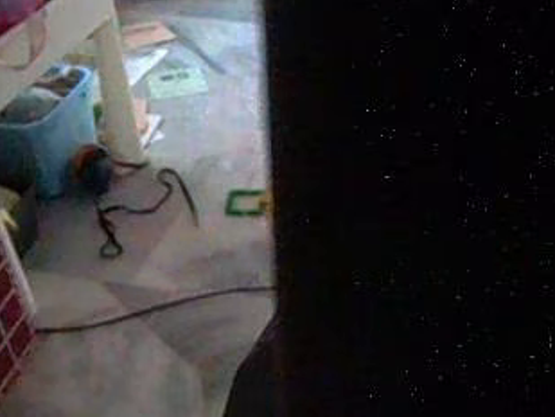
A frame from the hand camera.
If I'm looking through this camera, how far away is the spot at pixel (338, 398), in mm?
That's 59 millimeters.
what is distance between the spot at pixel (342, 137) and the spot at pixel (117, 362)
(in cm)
Around 106.6 centimeters.
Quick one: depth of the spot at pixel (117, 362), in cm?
Close to 107.5 centimeters.
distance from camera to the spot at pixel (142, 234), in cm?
Roughly 129.2 centimeters from the viewpoint.
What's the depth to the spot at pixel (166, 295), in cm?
117.3 centimeters.
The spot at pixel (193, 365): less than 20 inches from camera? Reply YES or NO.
NO
